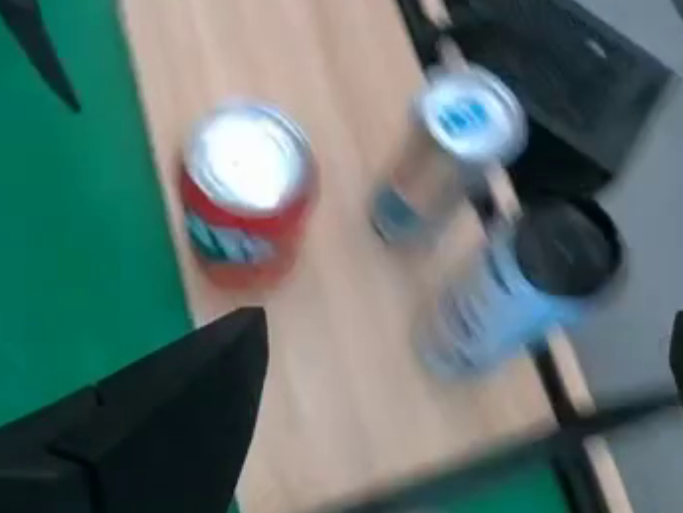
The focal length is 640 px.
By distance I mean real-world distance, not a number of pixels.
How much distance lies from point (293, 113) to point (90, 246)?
15.9cm

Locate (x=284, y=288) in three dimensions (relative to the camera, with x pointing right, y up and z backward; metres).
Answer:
(-0.034, -0.019, -0.400)

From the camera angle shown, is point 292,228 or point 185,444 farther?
point 292,228

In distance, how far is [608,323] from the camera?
140.3cm

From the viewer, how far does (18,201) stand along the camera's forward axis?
44.2 cm

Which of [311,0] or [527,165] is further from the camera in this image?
[527,165]

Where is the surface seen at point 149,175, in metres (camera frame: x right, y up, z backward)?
(-0.132, 0.057, -0.461)

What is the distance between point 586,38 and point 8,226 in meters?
0.820

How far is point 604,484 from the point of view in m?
0.418

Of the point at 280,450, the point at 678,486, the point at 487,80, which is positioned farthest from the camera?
the point at 678,486

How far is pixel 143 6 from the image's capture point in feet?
1.474

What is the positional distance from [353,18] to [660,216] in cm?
131.8

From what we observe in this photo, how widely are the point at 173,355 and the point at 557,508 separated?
408 mm

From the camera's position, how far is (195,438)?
0.083m

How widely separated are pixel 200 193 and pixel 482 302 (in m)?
0.134

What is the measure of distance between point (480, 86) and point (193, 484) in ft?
0.872

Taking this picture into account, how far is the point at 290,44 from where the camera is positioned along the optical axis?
45.9cm

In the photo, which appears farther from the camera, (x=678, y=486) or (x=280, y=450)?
(x=678, y=486)

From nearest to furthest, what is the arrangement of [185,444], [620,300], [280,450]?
[185,444] → [280,450] → [620,300]

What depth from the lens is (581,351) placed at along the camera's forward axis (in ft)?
4.493

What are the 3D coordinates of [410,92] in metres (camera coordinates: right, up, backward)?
(0.051, 0.120, -0.462)

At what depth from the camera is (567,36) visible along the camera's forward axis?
3.006 ft

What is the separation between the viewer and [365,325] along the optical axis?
0.401 m
